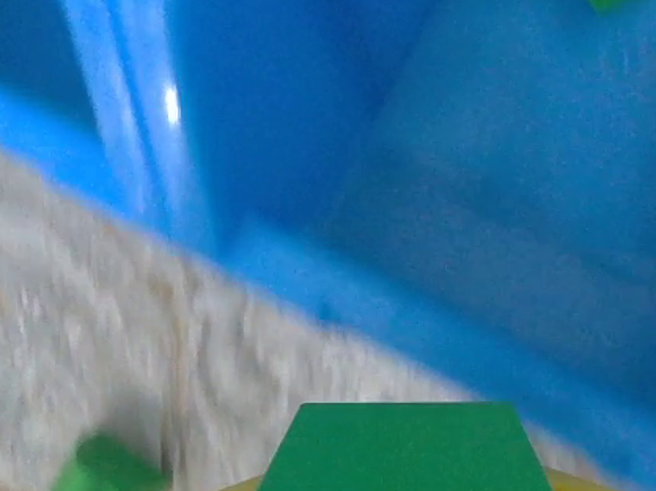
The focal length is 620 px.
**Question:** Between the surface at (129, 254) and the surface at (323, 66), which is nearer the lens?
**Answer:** Checking the surface at (323, 66) against the surface at (129, 254), the one with less depth is the surface at (323, 66).

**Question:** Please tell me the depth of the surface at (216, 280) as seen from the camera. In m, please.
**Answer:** In this image, the depth of the surface at (216, 280) is roughly 0.208 metres.

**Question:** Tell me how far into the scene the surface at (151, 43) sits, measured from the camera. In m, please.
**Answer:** From the viewpoint of this photo, the surface at (151, 43) is 0.102 metres away.

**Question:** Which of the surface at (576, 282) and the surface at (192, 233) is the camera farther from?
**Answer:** Of the surface at (576, 282) and the surface at (192, 233), the more distant from the viewpoint is the surface at (576, 282).

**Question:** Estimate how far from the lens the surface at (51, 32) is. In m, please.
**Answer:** The camera's distance to the surface at (51, 32) comes out to 0.234 metres.

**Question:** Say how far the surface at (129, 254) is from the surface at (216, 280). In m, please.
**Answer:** In the real scene, the surface at (129, 254) and the surface at (216, 280) are separated by 0.033 metres, point to point.

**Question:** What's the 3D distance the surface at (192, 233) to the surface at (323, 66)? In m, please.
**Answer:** Between the surface at (192, 233) and the surface at (323, 66), the distance is 0.051 metres.

